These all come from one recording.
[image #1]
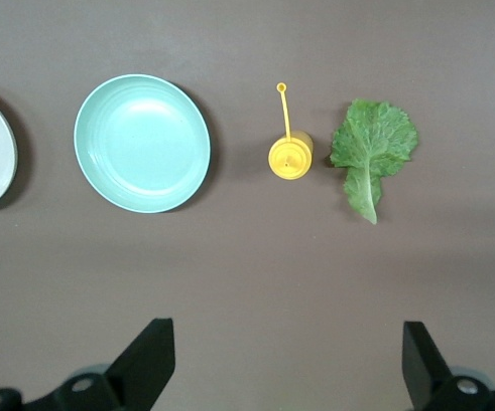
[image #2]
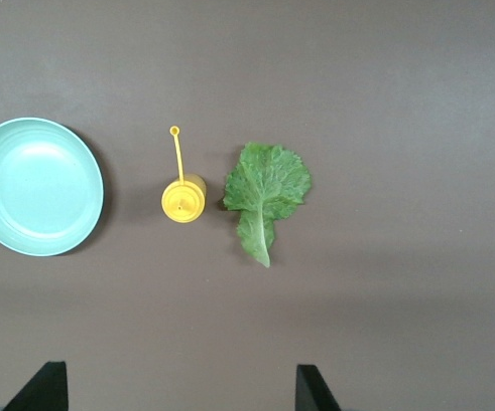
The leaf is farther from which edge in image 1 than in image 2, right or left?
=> Left.
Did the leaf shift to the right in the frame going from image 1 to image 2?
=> No.
